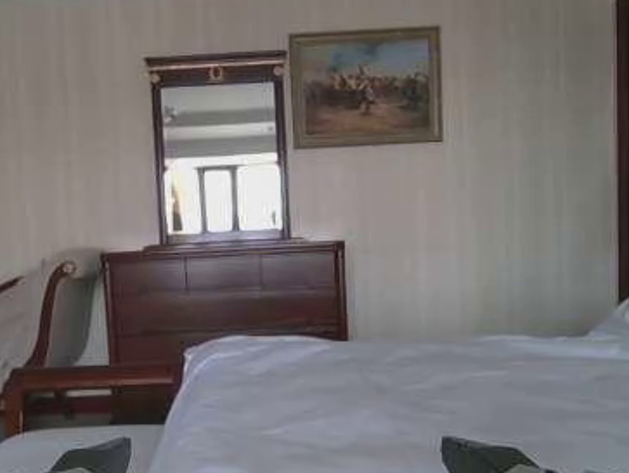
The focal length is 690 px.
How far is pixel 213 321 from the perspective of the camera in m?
3.220

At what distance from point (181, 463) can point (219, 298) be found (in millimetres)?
2431

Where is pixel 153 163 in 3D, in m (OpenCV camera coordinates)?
(-0.868, -0.389, 3.657)

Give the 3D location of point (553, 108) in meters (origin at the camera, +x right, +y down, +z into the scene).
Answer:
(1.278, -0.682, 3.878)

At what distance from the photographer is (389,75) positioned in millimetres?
3786

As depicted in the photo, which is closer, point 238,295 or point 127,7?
point 238,295

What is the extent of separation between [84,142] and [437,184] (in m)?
1.921

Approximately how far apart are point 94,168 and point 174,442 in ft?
9.603

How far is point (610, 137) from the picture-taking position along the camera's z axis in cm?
390.5

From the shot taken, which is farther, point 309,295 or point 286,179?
point 286,179

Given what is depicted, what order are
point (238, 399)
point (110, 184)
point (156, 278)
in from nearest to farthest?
point (238, 399)
point (156, 278)
point (110, 184)

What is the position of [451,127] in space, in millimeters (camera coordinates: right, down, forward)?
(728, -580, 3826)

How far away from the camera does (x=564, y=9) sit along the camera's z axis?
388.9cm

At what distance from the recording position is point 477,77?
12.605 ft

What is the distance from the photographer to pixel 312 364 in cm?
139.9

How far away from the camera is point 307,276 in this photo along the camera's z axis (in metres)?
3.274

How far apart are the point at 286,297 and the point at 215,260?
14.98 inches

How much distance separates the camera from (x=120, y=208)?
3646 millimetres

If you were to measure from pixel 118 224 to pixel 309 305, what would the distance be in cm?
116.9

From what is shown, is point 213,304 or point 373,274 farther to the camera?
point 373,274

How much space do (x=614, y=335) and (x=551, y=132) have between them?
7.315 feet

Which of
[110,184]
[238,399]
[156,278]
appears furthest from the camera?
[110,184]

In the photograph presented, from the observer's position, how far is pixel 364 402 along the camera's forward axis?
105.1 centimetres
